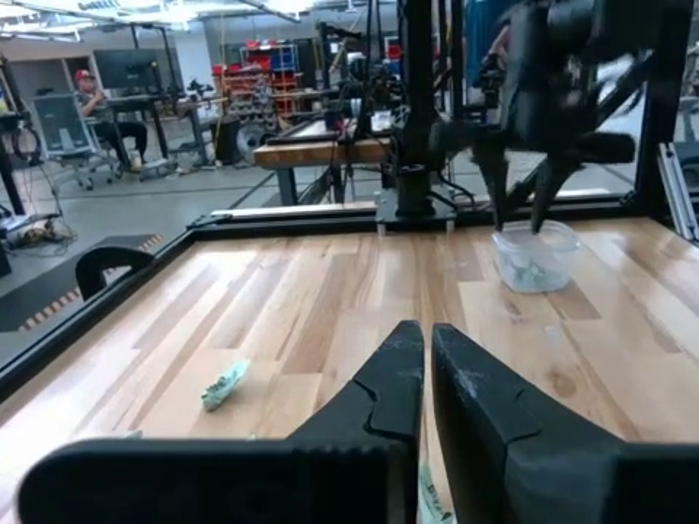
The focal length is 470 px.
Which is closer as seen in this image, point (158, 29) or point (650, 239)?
point (650, 239)

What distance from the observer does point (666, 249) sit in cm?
56.9

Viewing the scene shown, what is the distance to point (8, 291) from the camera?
9.373 feet

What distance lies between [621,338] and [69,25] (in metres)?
4.986

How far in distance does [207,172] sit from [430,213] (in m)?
4.485

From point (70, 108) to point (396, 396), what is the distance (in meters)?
4.868

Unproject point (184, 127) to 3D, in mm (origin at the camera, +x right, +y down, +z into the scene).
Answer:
(-1588, -1306, 4716)

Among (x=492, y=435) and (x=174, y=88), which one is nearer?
(x=492, y=435)

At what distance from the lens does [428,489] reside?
0.283 m

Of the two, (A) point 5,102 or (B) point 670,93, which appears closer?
(B) point 670,93

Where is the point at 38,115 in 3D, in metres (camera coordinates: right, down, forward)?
(-2.533, -1.199, 4.061)

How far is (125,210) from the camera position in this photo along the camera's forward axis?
3.818 metres

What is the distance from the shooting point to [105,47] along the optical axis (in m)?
4.380

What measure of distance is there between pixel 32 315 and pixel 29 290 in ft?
1.243

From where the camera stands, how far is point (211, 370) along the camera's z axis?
1.435ft

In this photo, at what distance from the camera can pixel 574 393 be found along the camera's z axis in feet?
1.137

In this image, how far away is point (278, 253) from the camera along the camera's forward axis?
27.71 inches
